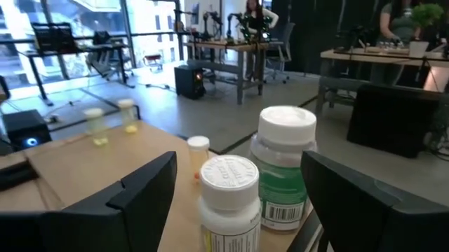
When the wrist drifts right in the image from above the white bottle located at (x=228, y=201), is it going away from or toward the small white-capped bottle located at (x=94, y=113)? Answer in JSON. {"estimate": "away from"}
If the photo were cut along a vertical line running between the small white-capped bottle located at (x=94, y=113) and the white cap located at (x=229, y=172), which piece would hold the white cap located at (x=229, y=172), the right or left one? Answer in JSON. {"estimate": "right"}
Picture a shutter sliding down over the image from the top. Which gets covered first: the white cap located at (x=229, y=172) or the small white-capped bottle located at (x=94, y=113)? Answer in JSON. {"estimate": "the small white-capped bottle"}
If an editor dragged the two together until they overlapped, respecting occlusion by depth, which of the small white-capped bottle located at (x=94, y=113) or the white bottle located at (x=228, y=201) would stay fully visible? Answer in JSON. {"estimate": "the white bottle"}
